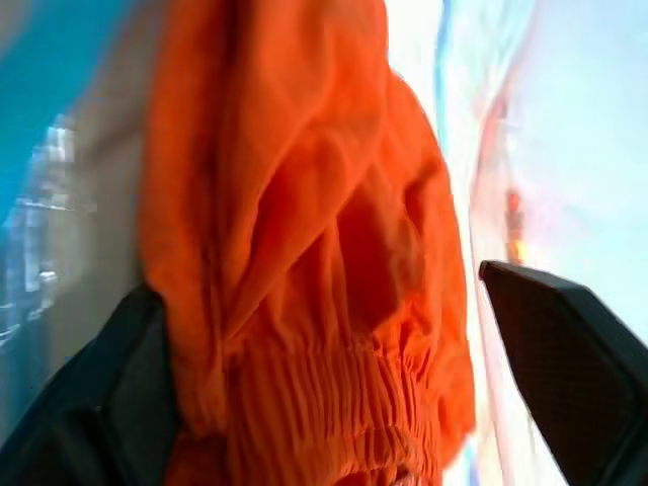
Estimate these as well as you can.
Operator: What distance is the point at x=297, y=431 from the camera at?
Robot: around 7.9 cm
Operator: depth of the orange cloth at x=305, y=253
Robot: around 9.1 cm
Operator: What distance is the point at x=273, y=432 from the camera at?
Robot: around 7.8 cm
Operator: Estimate the distance between the camera and the point at x=215, y=342.
Robot: around 7.9 cm
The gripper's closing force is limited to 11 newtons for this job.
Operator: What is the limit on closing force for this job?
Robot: The closing force is limited to 11 newtons.
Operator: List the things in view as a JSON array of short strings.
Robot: ["orange gathered fabric", "dark gripper finger on the left", "dark gripper finger on the right", "blurry blue shiny material", "pale whitish material"]
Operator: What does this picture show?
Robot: It shows a piece of orange fabric with a gathered, elastic-looking section up close, with dark gripper fingers at either side and a blurry, pale background.
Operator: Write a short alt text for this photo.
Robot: A close-up of bright orange gathered fabric between two dark gripper fingers.
